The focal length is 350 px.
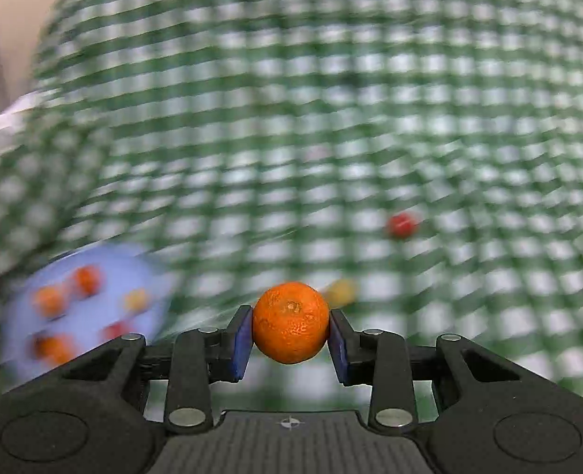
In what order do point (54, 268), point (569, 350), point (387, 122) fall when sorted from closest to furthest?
point (569, 350)
point (54, 268)
point (387, 122)

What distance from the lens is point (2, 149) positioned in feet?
1.292

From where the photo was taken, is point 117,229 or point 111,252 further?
point 117,229

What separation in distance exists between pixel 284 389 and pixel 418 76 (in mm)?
560

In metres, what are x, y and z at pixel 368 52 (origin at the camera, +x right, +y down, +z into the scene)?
(0.138, -0.330, 0.558)

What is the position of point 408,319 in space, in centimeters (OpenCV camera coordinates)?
(11.3, 8.0, 31.9)

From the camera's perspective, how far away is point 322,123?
1.916 ft

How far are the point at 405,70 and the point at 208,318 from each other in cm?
52.9

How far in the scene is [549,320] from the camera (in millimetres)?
292

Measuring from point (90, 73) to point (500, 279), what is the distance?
2.529 feet

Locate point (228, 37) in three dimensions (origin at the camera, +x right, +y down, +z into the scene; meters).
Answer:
(-0.114, -0.359, 0.552)

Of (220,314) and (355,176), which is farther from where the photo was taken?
(355,176)

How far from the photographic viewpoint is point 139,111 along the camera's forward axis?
58.9 cm

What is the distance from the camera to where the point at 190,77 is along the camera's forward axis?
573 mm

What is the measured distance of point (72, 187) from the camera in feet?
1.660

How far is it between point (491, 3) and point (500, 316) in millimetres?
593

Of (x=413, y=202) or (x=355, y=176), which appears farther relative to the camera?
(x=355, y=176)

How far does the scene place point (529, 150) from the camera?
1.704ft

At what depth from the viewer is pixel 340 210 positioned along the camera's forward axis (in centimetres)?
46.1

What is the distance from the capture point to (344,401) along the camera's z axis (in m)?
0.264

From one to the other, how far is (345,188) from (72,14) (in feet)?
2.165

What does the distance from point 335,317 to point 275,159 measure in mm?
481

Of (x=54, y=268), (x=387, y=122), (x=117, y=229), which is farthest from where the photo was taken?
(x=387, y=122)
